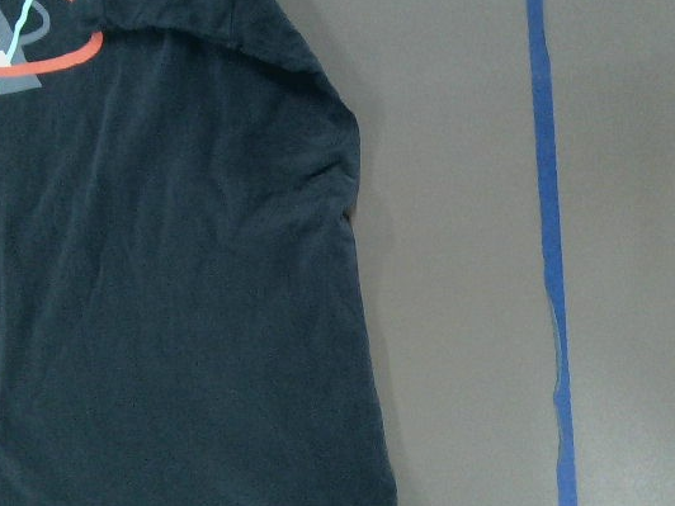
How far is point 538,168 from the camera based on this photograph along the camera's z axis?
1.022ft

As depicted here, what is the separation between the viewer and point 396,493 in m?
0.352

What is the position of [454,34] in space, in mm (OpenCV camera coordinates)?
(62, -116, 313)

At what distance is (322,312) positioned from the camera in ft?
1.146

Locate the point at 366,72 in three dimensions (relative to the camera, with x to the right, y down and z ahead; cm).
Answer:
(1.6, -10.0, 32.7)

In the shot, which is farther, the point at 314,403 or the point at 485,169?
the point at 314,403

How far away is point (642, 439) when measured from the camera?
31.5cm

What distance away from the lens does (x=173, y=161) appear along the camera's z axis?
36.1cm

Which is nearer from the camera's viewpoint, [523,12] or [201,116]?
[523,12]

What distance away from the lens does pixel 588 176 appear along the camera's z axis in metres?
0.306

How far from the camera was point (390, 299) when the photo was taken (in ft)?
1.116

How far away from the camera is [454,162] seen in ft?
1.055

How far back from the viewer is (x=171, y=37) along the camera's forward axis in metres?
0.348

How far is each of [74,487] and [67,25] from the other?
313mm

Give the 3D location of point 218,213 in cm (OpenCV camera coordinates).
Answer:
(-7.3, -2.4, 35.9)

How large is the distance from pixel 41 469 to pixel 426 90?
371mm

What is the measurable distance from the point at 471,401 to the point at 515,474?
0.049 m

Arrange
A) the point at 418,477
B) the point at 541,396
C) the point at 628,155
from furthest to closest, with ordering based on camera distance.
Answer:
the point at 418,477 → the point at 541,396 → the point at 628,155

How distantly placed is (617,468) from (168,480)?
0.278 meters

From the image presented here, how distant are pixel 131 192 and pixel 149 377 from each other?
4.81 inches

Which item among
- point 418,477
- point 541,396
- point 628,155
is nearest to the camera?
point 628,155

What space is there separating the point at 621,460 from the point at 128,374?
303 mm

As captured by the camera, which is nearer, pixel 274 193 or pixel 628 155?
pixel 628 155
